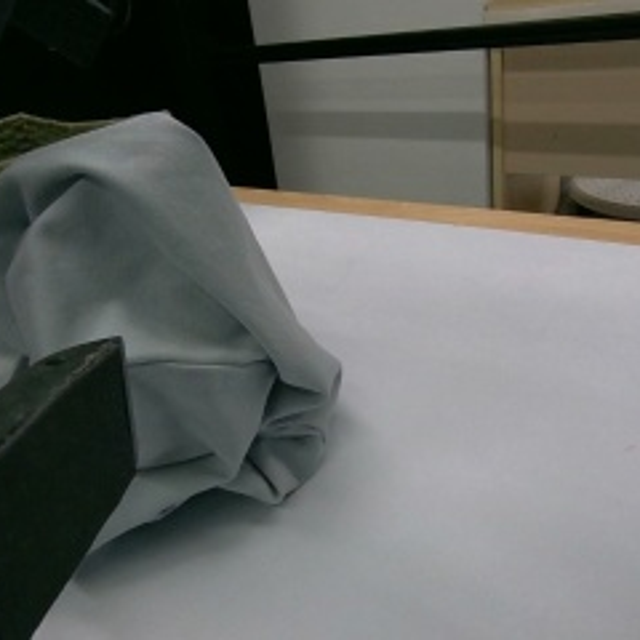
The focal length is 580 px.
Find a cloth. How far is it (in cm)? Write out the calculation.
Location: (116, 246)
Edges: (10, 167), (206, 488)
Size in the image = √((206 − 10)² + (488 − 167)²) = 376 px
Physical size ≈ 14.1 cm
Distance = focal length × physical size / size in the image = 580 × 14.1 / 376 = 21.8 cm
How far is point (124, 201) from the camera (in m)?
0.201
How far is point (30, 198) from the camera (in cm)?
20.4
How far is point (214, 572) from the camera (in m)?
0.229
